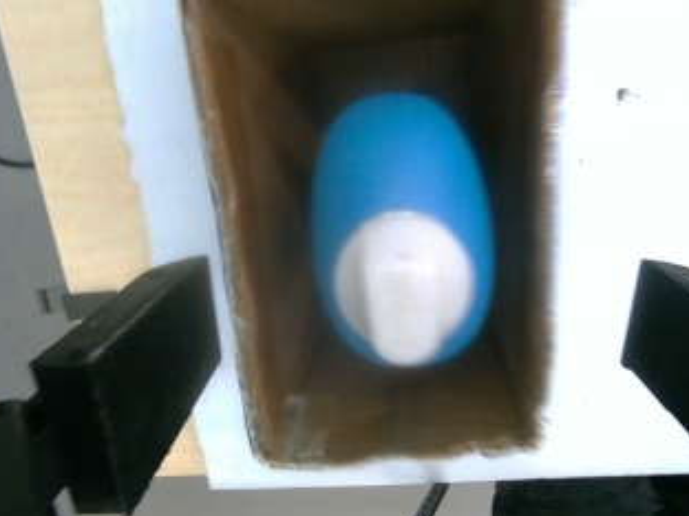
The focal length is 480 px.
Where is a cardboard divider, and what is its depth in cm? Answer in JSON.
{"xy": [290, 58], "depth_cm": 23.0}
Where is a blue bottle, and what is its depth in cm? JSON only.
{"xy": [400, 210], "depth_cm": 13.4}
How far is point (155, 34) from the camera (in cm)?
29.5
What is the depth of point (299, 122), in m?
0.236
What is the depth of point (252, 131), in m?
0.168
